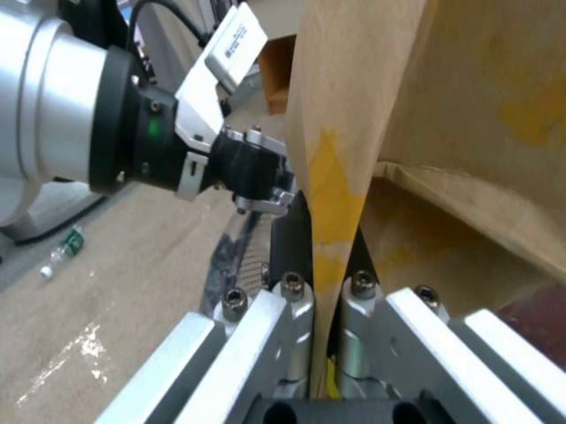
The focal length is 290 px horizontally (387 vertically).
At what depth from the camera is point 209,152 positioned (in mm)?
209
